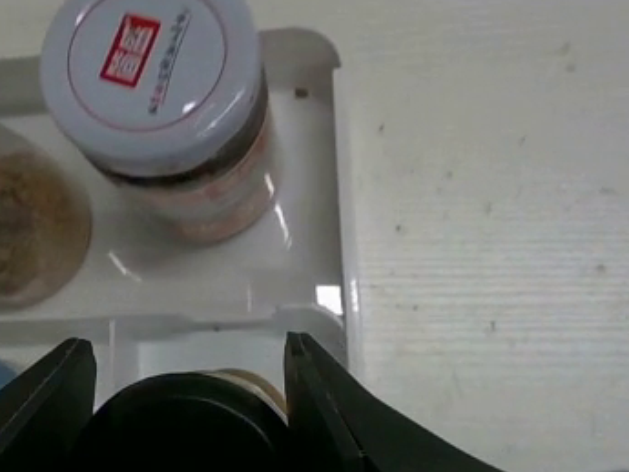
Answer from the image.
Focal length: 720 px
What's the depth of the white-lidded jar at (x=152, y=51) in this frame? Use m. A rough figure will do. 0.19 m
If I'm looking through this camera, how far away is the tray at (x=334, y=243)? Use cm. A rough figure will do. 27 cm
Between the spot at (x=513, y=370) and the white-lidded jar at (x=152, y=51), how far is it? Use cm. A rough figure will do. 17 cm
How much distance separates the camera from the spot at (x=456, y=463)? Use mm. 83 mm
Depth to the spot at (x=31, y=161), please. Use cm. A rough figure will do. 27 cm
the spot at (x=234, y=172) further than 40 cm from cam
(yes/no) no
